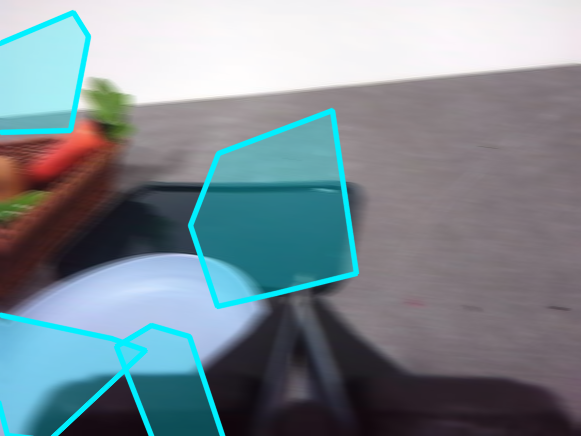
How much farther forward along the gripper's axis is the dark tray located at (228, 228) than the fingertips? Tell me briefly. Close to 252 millimeters.
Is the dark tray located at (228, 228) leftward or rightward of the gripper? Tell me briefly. Left, that's it.
